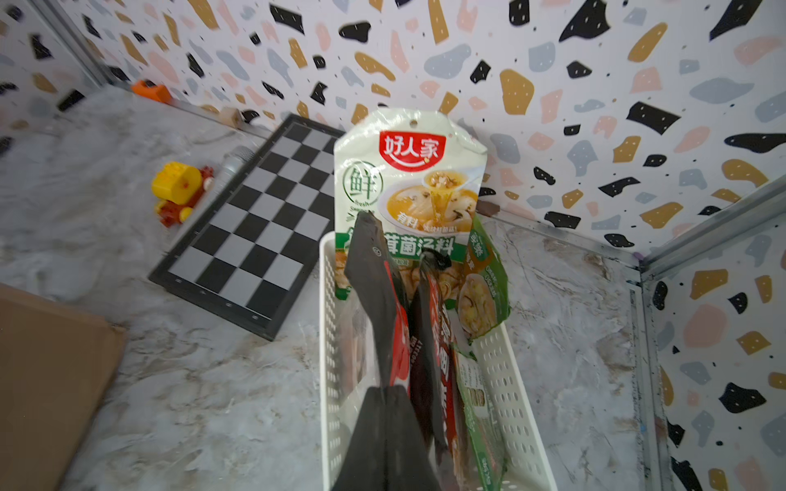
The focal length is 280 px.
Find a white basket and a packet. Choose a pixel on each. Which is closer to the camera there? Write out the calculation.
White basket: at (528, 474), depth ≈ 28.2 cm
Packet: at (410, 161), depth ≈ 32.2 cm
Depths: 28.2 < 32.2
Closer to the camera: white basket
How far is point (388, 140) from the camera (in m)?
0.312
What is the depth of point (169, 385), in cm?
34.7
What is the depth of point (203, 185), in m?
0.464
